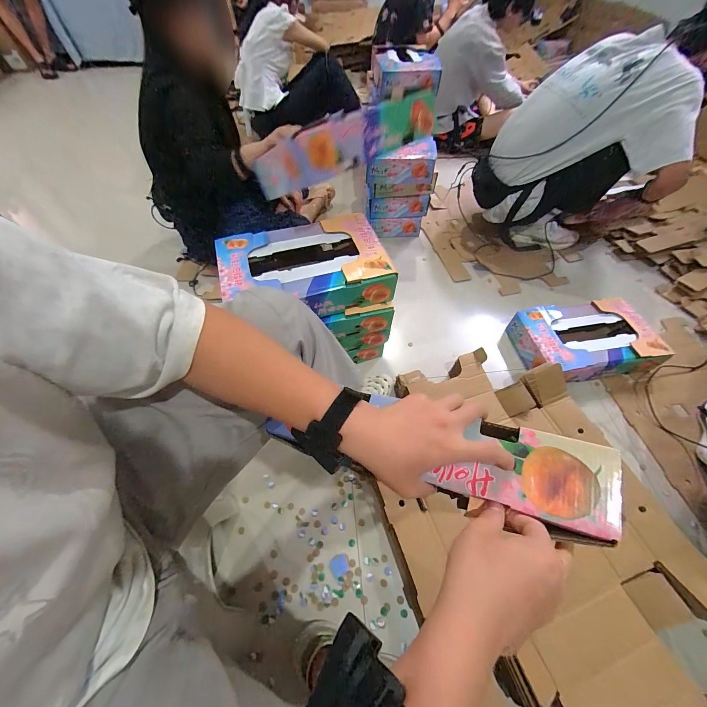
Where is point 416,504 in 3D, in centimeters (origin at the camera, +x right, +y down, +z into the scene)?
(15.6, 37.2, 73.9)

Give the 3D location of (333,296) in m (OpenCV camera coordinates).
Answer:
(-0.048, -0.136, 0.713)

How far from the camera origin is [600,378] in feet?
3.422

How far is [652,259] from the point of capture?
4.670 ft

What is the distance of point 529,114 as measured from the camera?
3.786ft

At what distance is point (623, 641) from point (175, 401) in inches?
38.79

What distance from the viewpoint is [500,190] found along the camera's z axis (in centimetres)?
128.7

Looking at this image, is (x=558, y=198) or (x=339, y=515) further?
(x=558, y=198)

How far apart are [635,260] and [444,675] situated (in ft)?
6.307

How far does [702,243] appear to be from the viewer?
1.395m

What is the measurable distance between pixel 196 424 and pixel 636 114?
1.650 m

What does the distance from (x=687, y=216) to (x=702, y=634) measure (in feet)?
6.122

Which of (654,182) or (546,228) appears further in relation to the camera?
(546,228)

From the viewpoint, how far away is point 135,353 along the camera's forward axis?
0.278m

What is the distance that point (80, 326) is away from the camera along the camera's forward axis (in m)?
0.231

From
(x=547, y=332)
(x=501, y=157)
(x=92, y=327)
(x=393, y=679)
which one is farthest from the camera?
(x=501, y=157)

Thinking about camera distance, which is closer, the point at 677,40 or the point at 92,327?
the point at 92,327

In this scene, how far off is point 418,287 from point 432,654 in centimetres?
119.5

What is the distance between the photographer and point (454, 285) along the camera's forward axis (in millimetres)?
1304

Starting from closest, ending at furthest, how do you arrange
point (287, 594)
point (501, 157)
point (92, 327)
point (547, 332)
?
point (92, 327) < point (287, 594) < point (547, 332) < point (501, 157)

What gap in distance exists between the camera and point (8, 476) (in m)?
0.209

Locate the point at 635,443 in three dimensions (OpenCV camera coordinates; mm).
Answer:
(878, 280, 934)

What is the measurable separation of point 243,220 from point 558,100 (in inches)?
51.04
